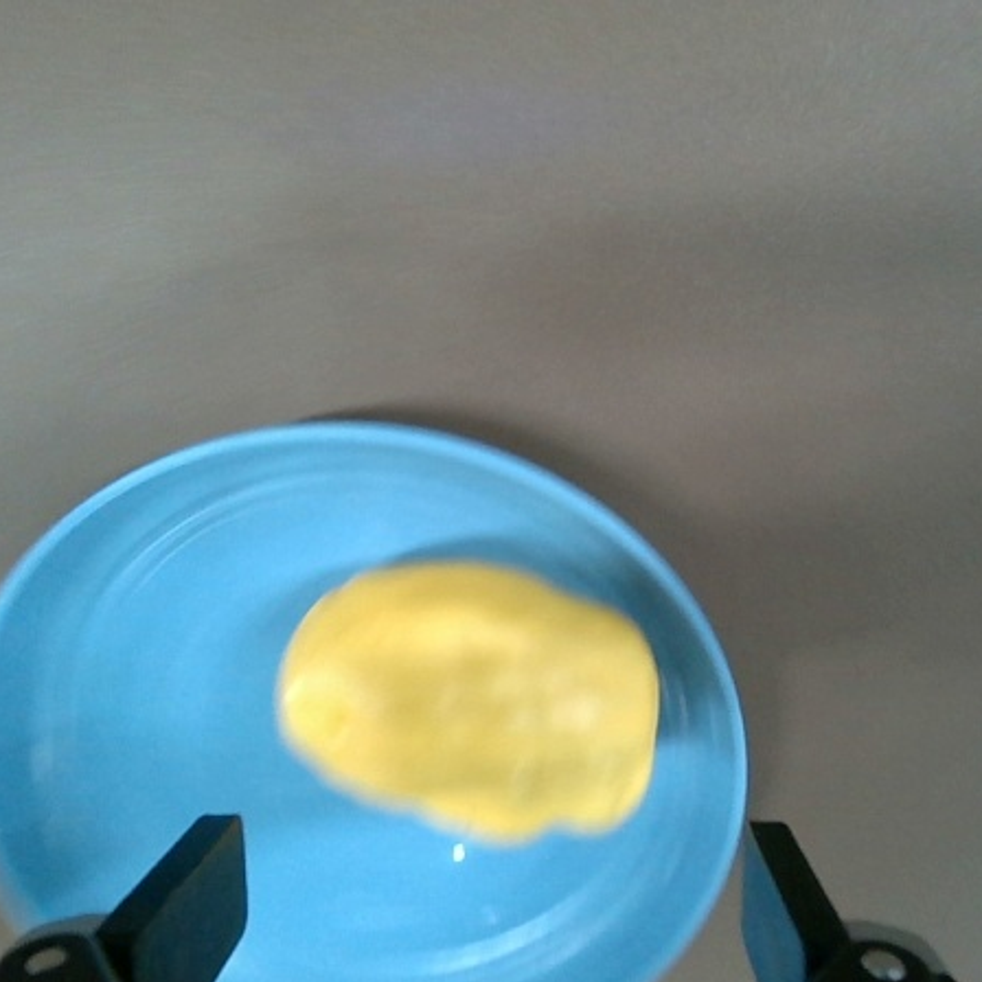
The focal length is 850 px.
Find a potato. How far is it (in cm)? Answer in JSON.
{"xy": [470, 698], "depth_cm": 18.3}
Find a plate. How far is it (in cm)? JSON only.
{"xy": [90, 680], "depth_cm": 22.0}
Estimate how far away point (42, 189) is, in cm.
19.6
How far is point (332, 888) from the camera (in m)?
0.246
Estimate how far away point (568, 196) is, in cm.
20.1
